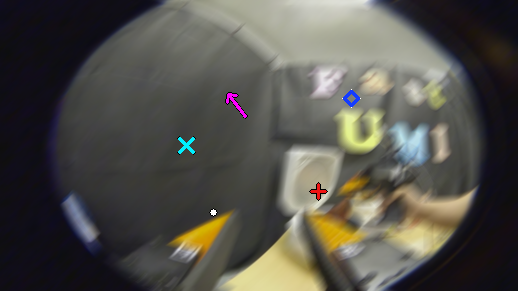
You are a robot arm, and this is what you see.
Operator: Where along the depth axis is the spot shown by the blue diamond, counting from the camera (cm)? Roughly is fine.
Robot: The distance between the lens and the spot shown by the blue diamond is 93cm.
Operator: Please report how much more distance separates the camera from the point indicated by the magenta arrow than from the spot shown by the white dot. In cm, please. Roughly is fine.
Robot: The additional distance from the camera to the point indicated by the magenta arrow, beyond the spot shown by the white dot, is 11cm.
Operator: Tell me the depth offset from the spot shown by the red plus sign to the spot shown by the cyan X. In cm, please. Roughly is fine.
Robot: Compared with the spot shown by the red plus sign, the spot shown by the cyan X is farther from the lens by 11cm.
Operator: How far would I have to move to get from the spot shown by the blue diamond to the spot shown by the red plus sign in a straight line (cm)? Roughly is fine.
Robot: From the spot shown by the blue diamond to the spot shown by the red plus sign it is 93cm.
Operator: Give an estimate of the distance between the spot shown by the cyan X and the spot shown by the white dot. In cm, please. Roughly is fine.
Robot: Between the spot shown by the cyan X and the spot shown by the white dot, the distance is 45cm.
